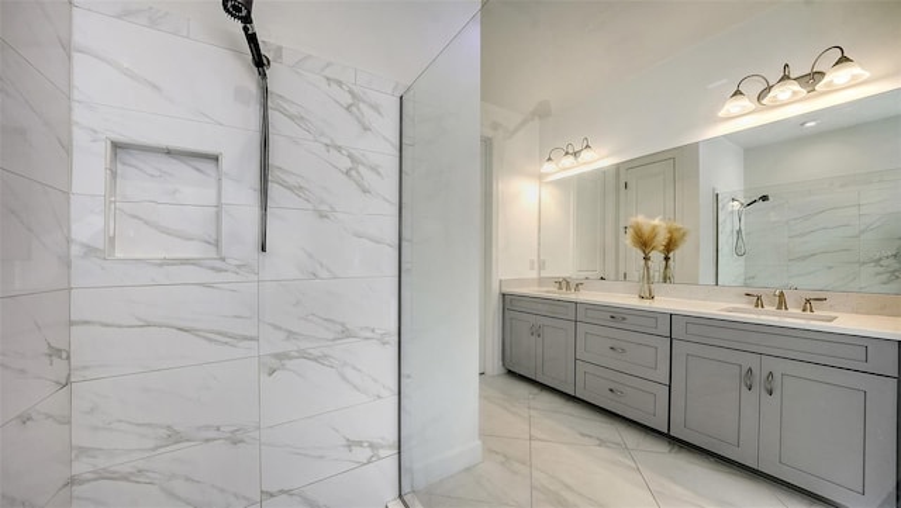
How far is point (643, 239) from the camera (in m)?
2.053
